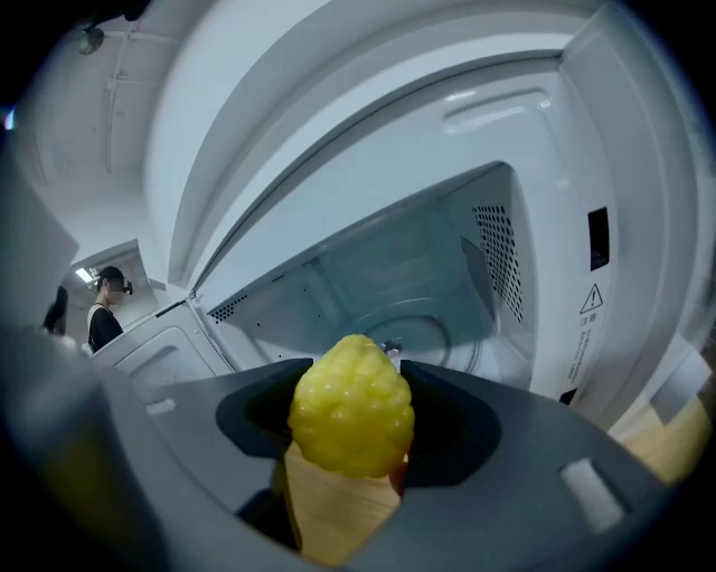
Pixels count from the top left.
Distance from point (435,210) to the open microwave near (448,268)? Answer in meters. Round it.
approximately 0.11 m
what's the real distance the corn near (351,403) to point (415,352)
Answer in meters. Round it.
approximately 0.19 m
Compute the depth of the corn near (351,403) in camera coordinates. Answer in meters. Round it.
approximately 0.06 m
So how far away from us is the open microwave near (448,268) in this picture? Answer in meters. Round it.
approximately 0.29 m
